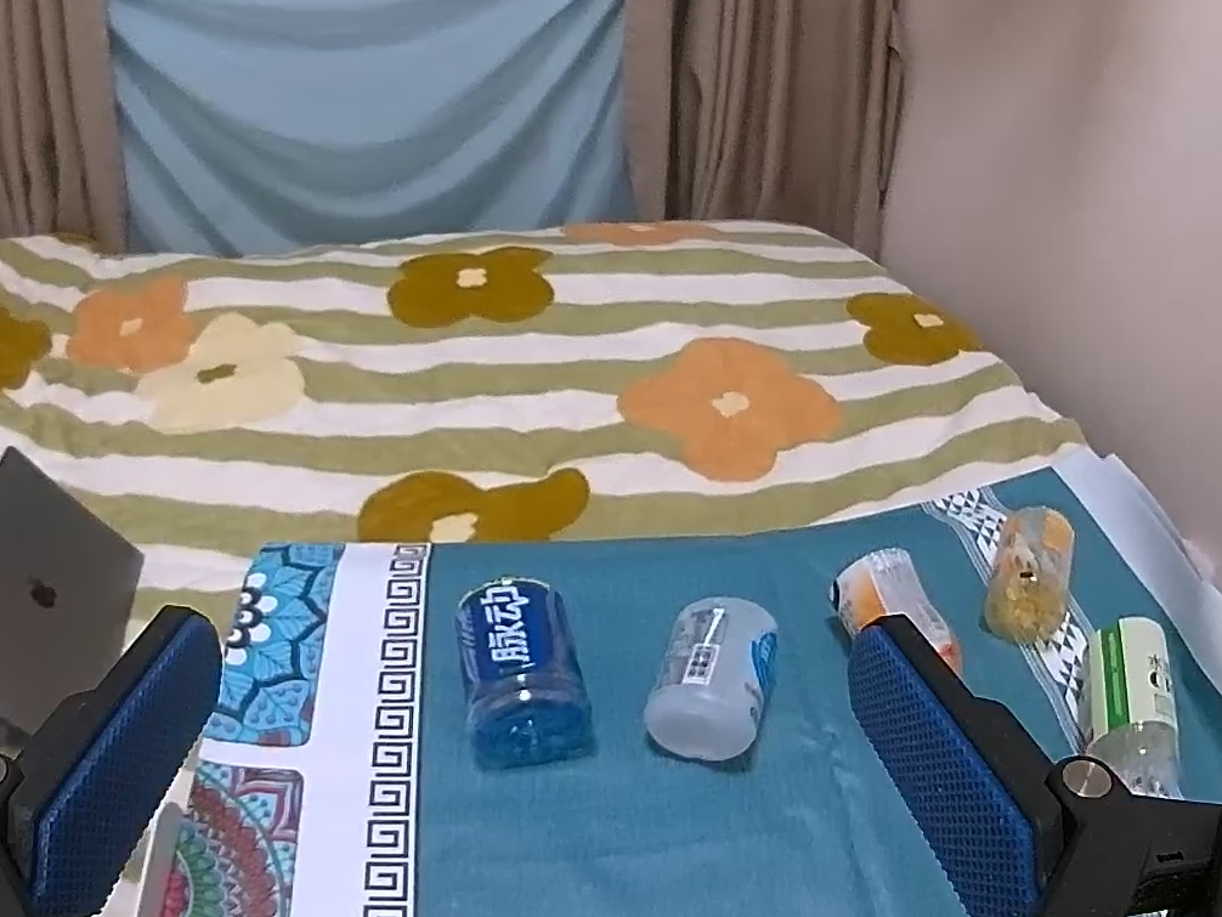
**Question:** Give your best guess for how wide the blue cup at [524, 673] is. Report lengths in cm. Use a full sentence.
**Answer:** The physical width of the blue cup at [524, 673] comes out to 6 cm.

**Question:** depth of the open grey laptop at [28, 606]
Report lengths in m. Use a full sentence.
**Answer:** Seen from the camera, the open grey laptop at [28, 606] lies at a depth of 0.56 m.

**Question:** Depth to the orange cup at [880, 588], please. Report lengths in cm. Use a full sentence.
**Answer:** From the viewpoint of this photo, the orange cup at [880, 588] is 39 cm away.

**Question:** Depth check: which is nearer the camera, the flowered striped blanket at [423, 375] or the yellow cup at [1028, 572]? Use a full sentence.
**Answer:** Weighing the flowered striped blanket at [423, 375] against the yellow cup at [1028, 572] for camera distance, the nearer is the yellow cup.

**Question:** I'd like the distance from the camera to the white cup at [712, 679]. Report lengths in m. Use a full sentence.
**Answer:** The distance from the camera to the white cup at [712, 679] is 0.34 m.

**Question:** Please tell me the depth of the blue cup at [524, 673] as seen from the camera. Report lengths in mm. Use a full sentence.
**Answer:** Relative to the camera, the blue cup at [524, 673] sits at a depth of 348 mm.

